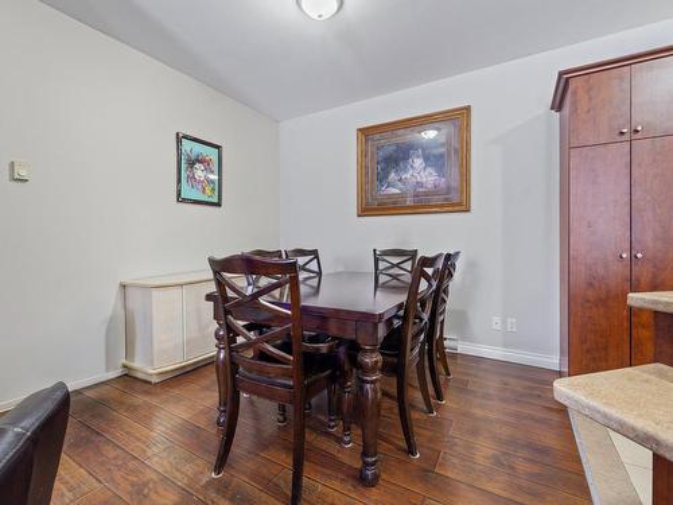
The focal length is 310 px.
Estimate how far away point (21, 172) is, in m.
1.949
